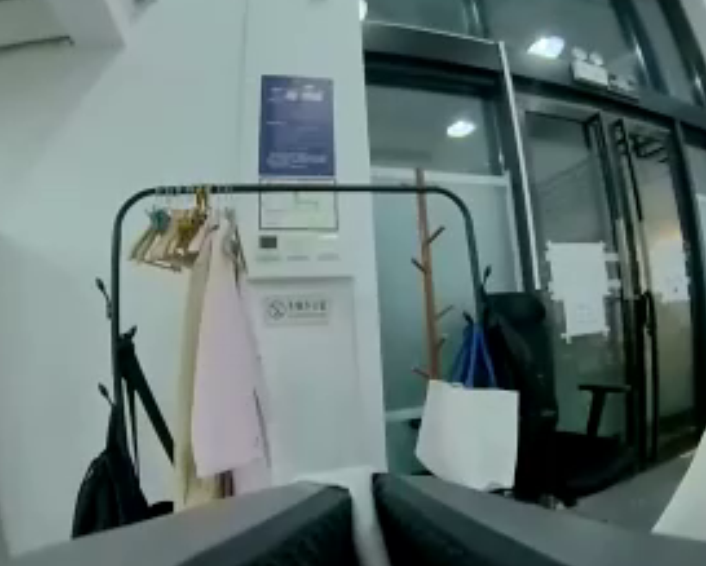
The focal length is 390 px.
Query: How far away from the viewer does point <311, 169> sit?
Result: ~5.0 ft
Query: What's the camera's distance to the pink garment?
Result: ~2.6 ft
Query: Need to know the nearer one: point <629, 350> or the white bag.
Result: The white bag
